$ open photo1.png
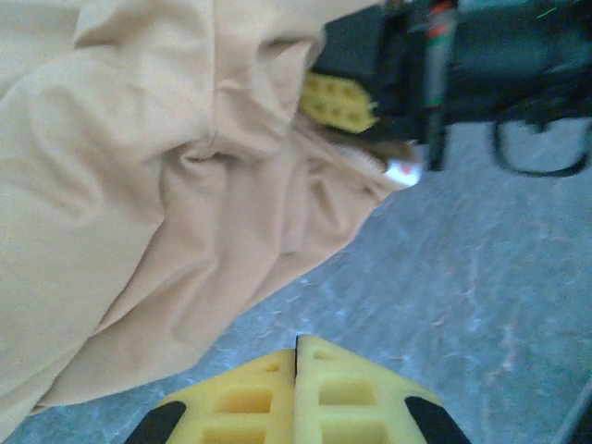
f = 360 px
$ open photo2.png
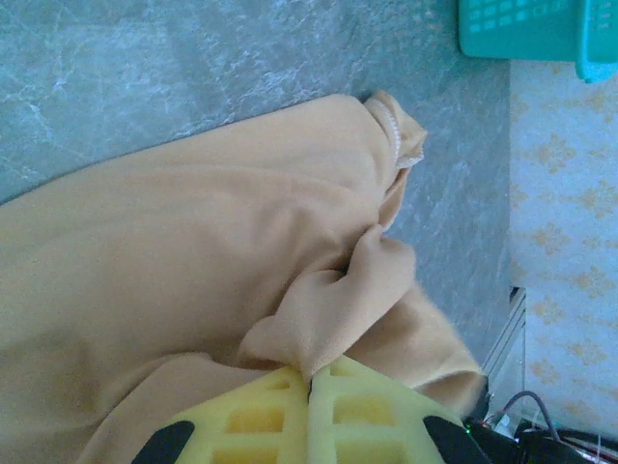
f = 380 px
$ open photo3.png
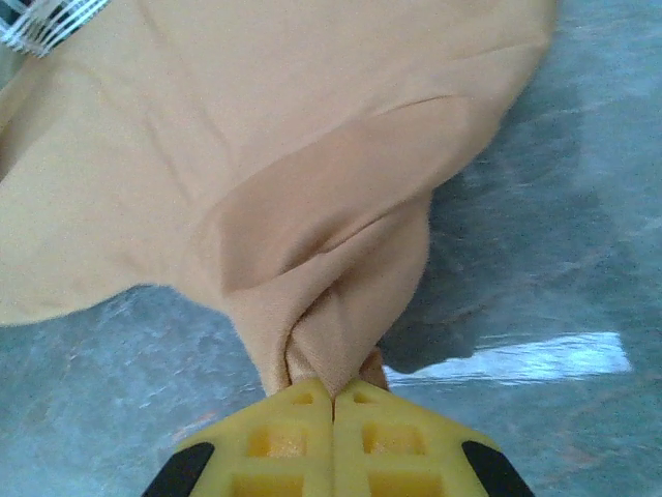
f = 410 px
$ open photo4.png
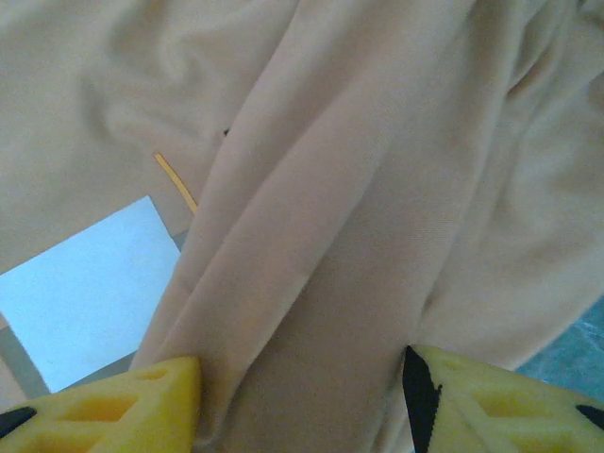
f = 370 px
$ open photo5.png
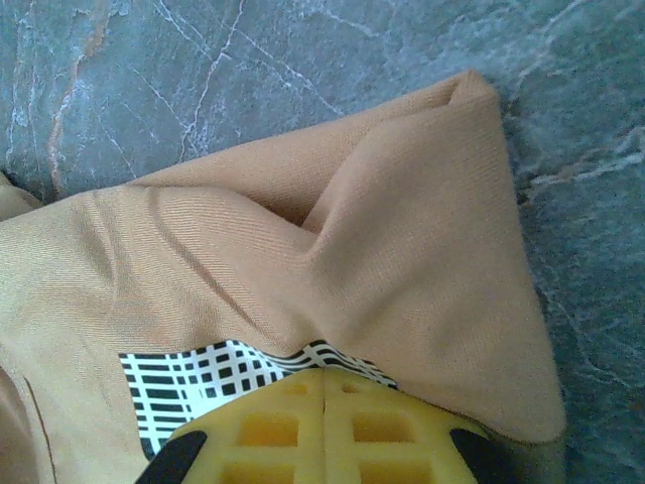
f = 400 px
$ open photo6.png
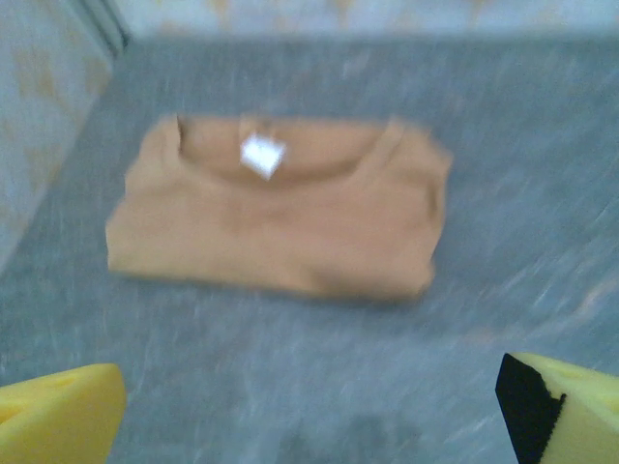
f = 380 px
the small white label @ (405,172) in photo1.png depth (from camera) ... 234 mm
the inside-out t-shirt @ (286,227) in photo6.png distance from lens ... 265 mm
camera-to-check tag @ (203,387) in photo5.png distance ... 97 mm
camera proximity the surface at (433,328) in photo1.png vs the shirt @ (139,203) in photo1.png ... the shirt @ (139,203) in photo1.png
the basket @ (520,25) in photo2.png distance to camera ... 308 mm
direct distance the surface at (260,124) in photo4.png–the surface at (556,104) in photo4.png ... 85 mm
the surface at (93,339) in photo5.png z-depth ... 115 mm
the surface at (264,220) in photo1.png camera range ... 195 mm
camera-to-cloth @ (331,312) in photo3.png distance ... 102 mm
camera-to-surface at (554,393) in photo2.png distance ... 717 mm
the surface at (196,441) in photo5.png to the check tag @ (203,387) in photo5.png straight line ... 38 mm
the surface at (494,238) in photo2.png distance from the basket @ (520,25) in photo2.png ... 284 mm
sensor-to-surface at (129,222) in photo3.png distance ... 224 mm
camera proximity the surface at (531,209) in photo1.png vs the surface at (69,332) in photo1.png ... the surface at (69,332) in photo1.png
